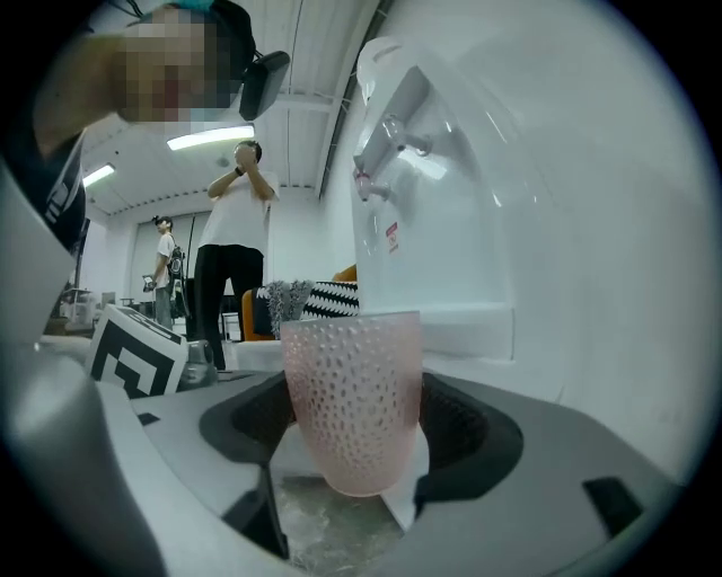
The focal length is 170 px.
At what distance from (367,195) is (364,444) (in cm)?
29.6

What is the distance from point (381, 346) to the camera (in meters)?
0.07

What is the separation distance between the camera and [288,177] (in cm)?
274.6

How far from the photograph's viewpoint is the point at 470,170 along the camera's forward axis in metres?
0.12

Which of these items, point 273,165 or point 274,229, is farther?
point 274,229

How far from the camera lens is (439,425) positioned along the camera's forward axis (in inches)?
2.37

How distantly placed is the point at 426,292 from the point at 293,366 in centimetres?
16.9

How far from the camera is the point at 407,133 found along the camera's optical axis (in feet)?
0.53

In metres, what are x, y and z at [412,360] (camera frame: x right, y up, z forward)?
(0.024, -0.032, 0.072)

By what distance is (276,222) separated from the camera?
9.702 feet

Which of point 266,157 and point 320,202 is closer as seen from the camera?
point 266,157

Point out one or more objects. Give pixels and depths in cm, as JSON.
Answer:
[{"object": "pink dimpled cup", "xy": [352, 383], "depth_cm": 6.5}]

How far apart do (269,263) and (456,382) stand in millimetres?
3311

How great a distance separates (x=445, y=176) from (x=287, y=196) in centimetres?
370.5

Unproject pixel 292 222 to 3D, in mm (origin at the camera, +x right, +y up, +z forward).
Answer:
(-1266, 1271, 3004)

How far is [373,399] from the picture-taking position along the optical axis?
6.5 cm

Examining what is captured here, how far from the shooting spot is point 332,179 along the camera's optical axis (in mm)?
2300

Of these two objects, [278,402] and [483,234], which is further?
[483,234]
